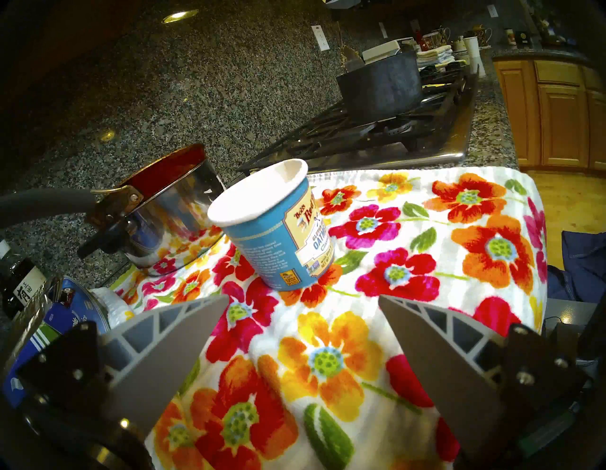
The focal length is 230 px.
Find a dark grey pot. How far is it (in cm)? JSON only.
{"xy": [384, 85], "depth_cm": 34.8}
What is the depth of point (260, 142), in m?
0.709
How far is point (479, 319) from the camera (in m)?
0.110
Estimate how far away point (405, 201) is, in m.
0.221
